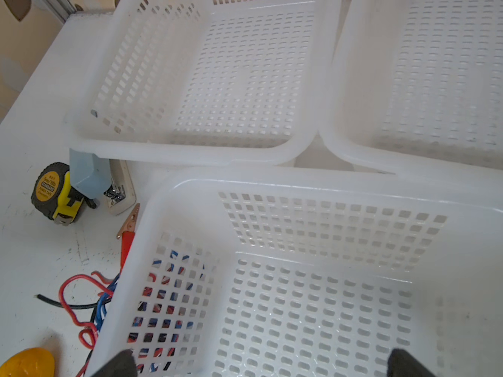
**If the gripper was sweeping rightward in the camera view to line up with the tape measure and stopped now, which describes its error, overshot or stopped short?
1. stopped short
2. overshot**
2

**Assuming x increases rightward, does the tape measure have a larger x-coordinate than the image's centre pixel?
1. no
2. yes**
1

